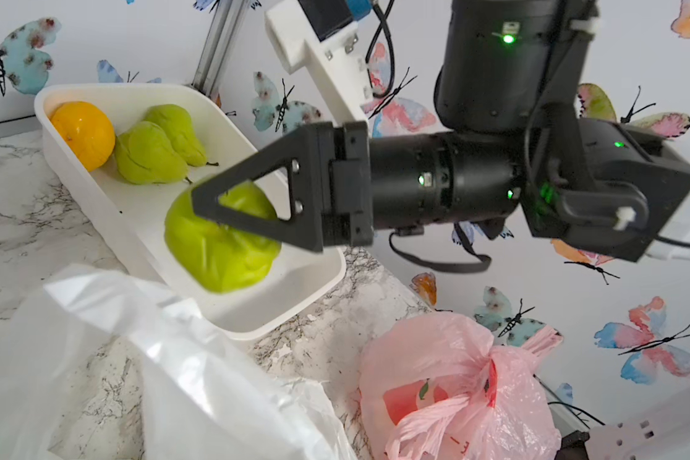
Q: If I'm setting the green pear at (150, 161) down, will it need less room than the pink bag at (463, 436)?
A: Yes
Q: Would the green pear be on the left or right hand side of a person looking over the camera's shoulder?
A: Left
Q: Does hugging the right side of the frame give less or more clearance from the pink bag at (463, 436) than hugging the left side?
A: Less
Q: After a top-bottom mirror of this image, would the green pear sit in the left or right half?
A: Left
Q: Suppose two copies of the pink bag at (463, 436) slid sideways at the same speed in opposite directions. Which way, right or left, is the one that exits the photo first going?
A: Right
